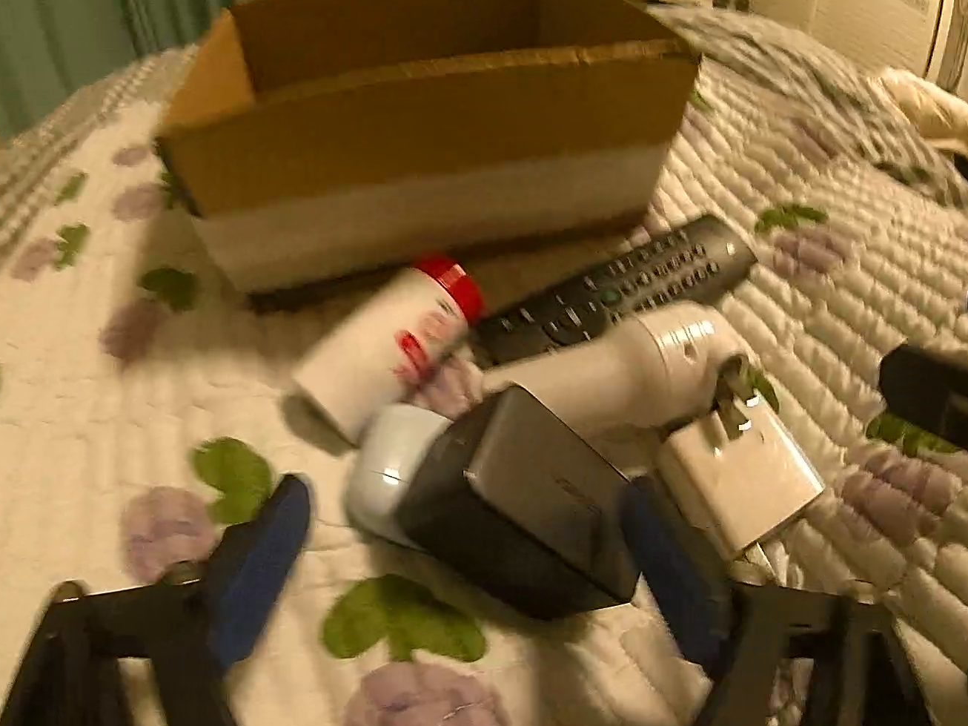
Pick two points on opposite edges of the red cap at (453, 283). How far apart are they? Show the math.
Physical size ≈ 3.1 cm
Endpoints: (428, 256), (482, 313)
Size in pixels = √((482 − 428)² + (313 − 256)²) = 79 px
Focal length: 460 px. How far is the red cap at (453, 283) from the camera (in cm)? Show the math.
Depth = focal length × physical size / size in pixels = 460 × 3.1 / 79 = 18.1 cm
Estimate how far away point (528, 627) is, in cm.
12.2
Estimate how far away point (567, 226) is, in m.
0.21
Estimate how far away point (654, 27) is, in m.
0.16
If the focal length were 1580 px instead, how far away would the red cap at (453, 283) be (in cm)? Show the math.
Depth = focal length × physical size / size in pixels = 1580 × 3.1 / 79 = 62.0 cm
